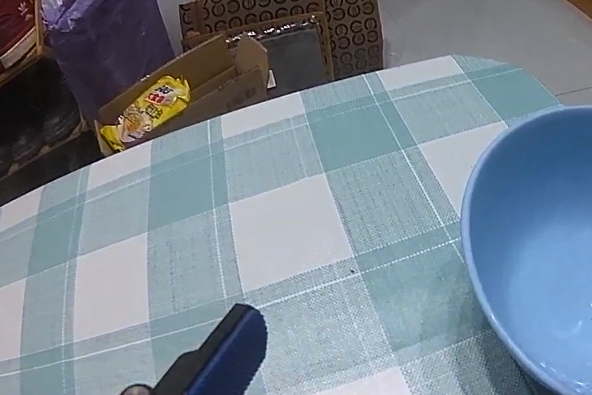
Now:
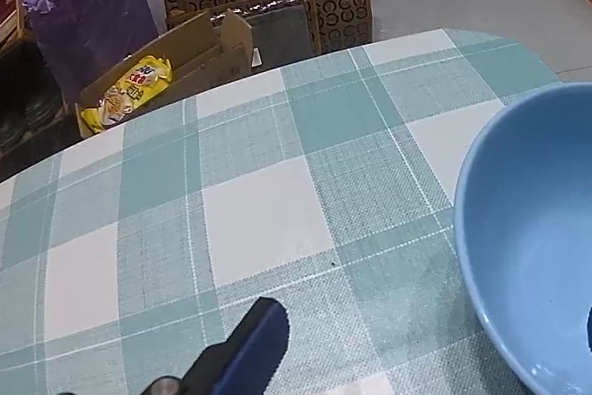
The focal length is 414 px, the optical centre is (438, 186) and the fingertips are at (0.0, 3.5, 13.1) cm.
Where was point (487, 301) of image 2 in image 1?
[495, 304]
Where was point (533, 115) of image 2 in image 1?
[531, 137]
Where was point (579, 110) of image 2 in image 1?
[573, 132]
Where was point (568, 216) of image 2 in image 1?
[568, 228]
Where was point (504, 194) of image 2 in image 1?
[507, 207]
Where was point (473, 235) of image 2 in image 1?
[478, 245]
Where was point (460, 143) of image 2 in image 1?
[466, 161]
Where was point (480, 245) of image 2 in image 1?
[486, 253]
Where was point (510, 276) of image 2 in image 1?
[514, 282]
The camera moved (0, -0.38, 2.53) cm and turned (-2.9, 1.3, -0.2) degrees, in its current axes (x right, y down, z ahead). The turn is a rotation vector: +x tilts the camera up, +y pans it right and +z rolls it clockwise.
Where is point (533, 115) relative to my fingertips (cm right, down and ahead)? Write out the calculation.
In image 1: (531, 137)
Lens distortion: small
With the camera's turn undone = (531, 137) rotated by (2.9, -1.3, 0.2) degrees = (522, 116)
Shift in x = 522 − 533 = -11 px
Pixels from centre = 522 − 438 = 84 px
Depth = (focal length × move right − pixels from centre × move ahead) ÷ shift = (414 × 0 − 84 × 2.53) ÷ (-11) = (0 − 212.52) ÷ (-11) = -212.52 ÷ (-11) = 19.3 cm
Right of the camera = (x − centre x) × depth ÷ focal length = (533 − 438) × 19.3 ÷ 414 = 4.4 cm
Down from the camera = (y − centre y) × depth ÷ focal length = (115 − 186) × 19.3 ÷ 414 = -3.3 cm
Offset = (right, down, depth) − fingertips = (4.4, -3.3, 19.3) − (0.0, 3.5, 13.1) = (4.4, -6.8, 6.2) cm
Would the fingertips close on that exact spot? no
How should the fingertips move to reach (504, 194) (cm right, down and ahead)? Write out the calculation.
In image 1: (507, 207)
Lens distortion: small
With the camera's turn undone = (507, 207) rotated by (2.9, -1.3, 0.2) degrees = (497, 186)
Shift in y = 186 − 194 = -8 px, too small to triangulate
Depth ≈ 19.3 cm
Right of the camera = (x − centre x) × depth ÷ focal length = (504 − 438) × 19.3 ÷ 414 = 3.1 cm
Down from the camera = (y − centre y) × depth ÷ focal length = (194 − 186) × 19.3 ÷ 414 = 0.4 cm
Offset = (right, down, depth) − fingertips = (3.1, 0.4, 19.3) − (0.0, 3.5, 13.1) = (3.1, -3.1, 6.2) cm
Would the fingertips close on that exact spot? no
